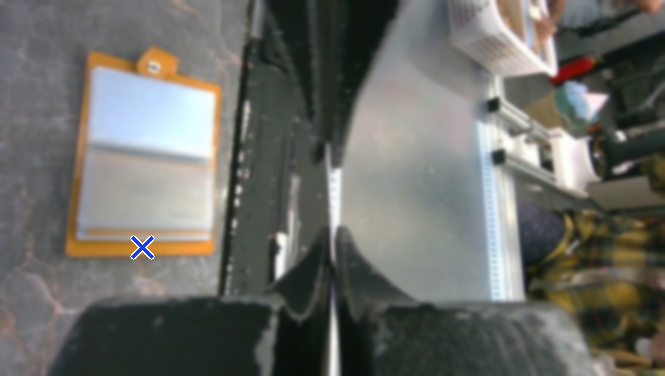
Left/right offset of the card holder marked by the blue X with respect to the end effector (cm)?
left: 15.1
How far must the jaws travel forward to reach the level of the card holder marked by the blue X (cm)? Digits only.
5.3
